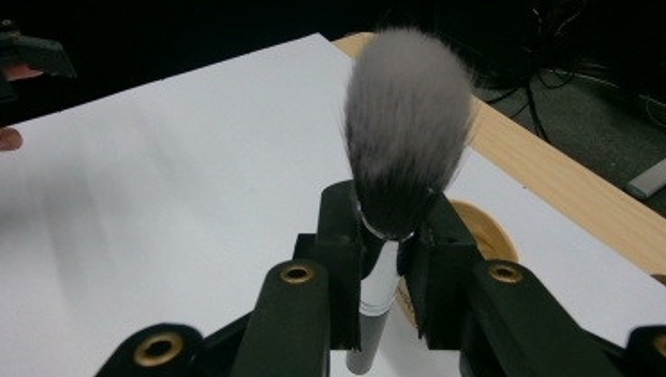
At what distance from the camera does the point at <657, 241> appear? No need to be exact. roughly 36cm
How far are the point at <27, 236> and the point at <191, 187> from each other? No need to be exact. roughly 15cm
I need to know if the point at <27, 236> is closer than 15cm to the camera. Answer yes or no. no
